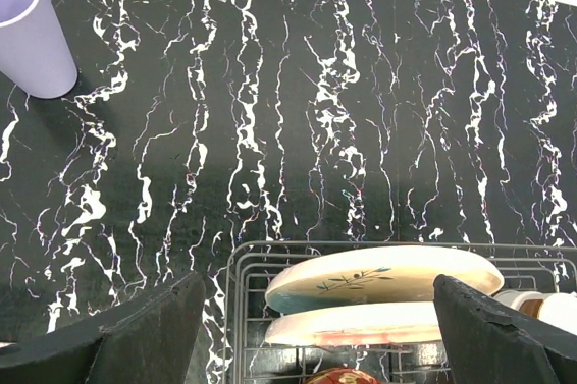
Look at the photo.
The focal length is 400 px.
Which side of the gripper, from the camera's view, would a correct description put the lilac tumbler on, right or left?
Left.
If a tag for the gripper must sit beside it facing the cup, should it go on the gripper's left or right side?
Right.
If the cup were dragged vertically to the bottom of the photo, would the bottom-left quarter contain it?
No.
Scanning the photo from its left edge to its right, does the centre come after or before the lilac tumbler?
After.
